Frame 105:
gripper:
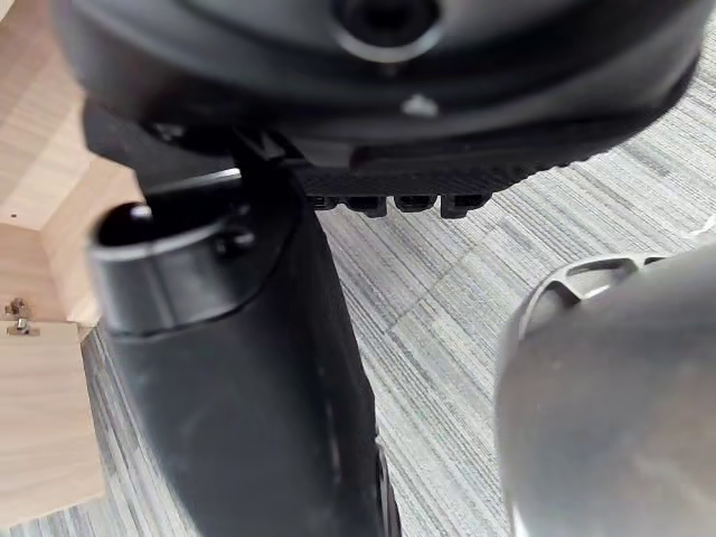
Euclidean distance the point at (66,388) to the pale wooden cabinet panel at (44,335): 5.7 inches
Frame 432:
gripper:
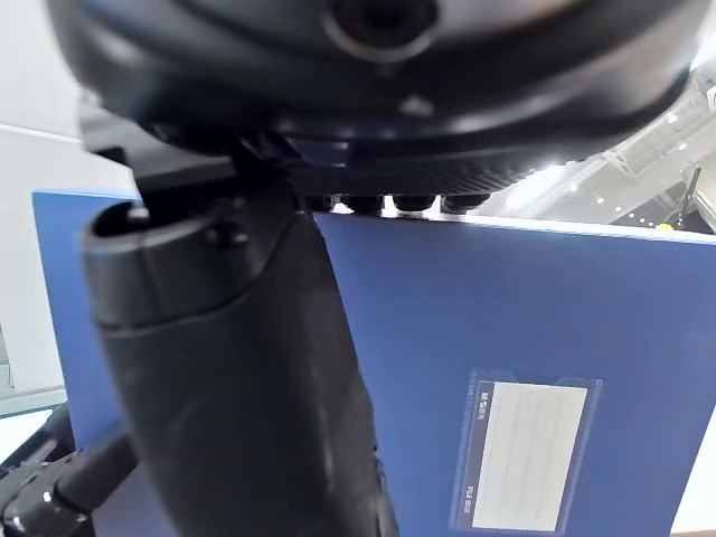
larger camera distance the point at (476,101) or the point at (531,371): the point at (531,371)
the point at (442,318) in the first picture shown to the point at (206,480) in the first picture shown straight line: 20.5 inches
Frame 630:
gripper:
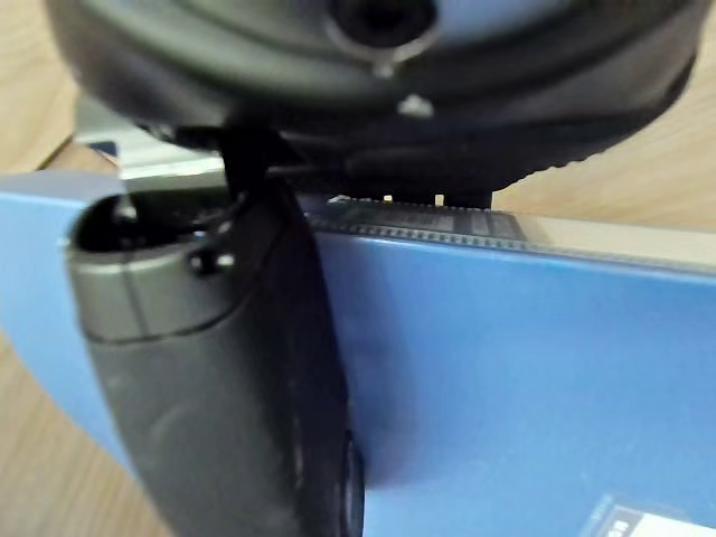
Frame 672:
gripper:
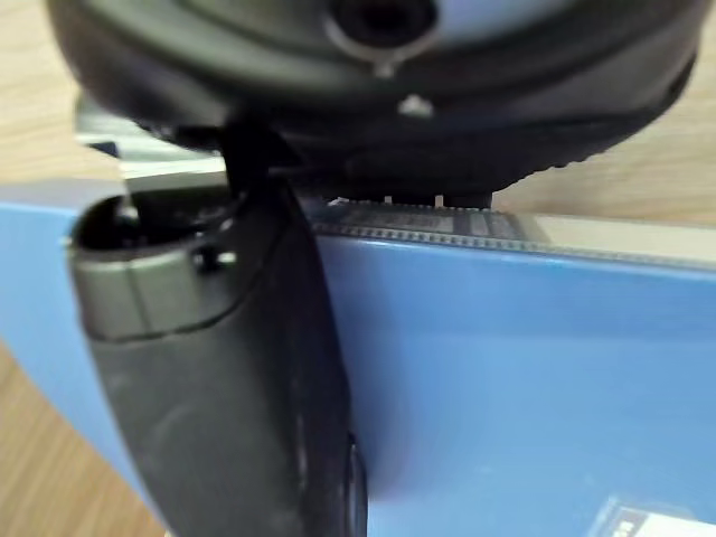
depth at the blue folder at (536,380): 3.1 inches
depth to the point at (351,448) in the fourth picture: 3.3 inches
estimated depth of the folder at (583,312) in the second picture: 5.4 inches
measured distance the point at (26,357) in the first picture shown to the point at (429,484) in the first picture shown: 35.8 inches
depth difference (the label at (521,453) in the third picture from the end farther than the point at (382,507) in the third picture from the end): 2.8 inches
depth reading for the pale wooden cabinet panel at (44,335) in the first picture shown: 31.8 inches
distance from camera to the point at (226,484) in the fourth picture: 2.2 inches
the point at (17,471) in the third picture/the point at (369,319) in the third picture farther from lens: the point at (17,471) in the third picture
